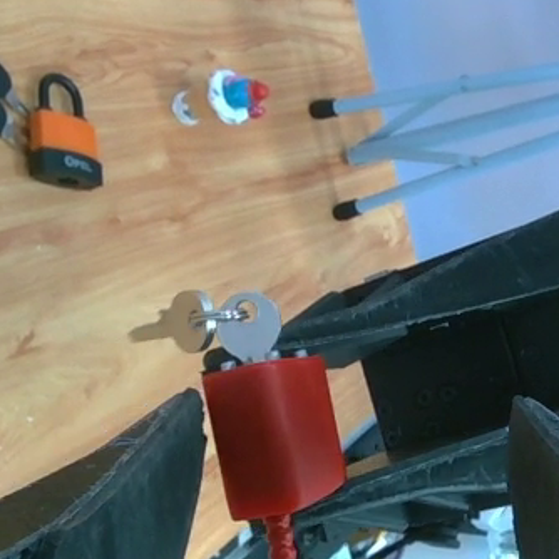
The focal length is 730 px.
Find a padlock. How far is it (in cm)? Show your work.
Pixel: (64, 166)
Opposite edges: (29, 131), (94, 131)
Size in the image = 94 - 29 = 65 px
Physical size ~ 4.1 cm
Depth = focal length * physical size / size in the image = 730 * 4.1 / 65 = 46.0 cm
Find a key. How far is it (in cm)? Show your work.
Pixel: (246, 333)
Opposite edges: (218, 328), (282, 328)
Size in the image = 282 - 218 = 64 px
Physical size ~ 1.4 cm
Depth = focal length * physical size / size in the image = 730 * 1.4 / 64 = 16.0 cm
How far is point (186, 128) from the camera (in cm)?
56.8
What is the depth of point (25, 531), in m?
0.077
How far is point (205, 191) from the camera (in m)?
0.581
